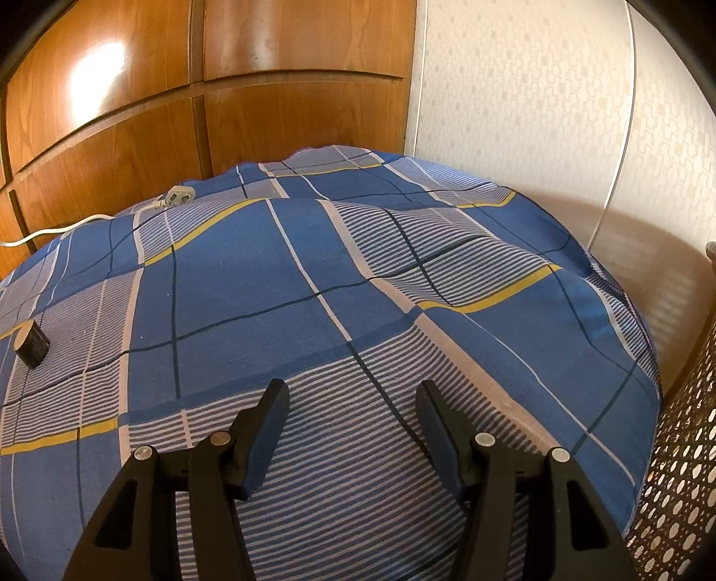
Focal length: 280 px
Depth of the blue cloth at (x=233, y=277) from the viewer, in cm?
17.7 centimetres.

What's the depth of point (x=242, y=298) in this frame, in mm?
163 millimetres.

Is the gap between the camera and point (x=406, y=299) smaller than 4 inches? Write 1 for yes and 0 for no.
0

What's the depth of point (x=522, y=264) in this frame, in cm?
16.7 centimetres.

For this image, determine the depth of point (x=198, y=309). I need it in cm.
15.5 centimetres.

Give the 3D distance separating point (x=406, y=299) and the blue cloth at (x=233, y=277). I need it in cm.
11.7 centimetres.

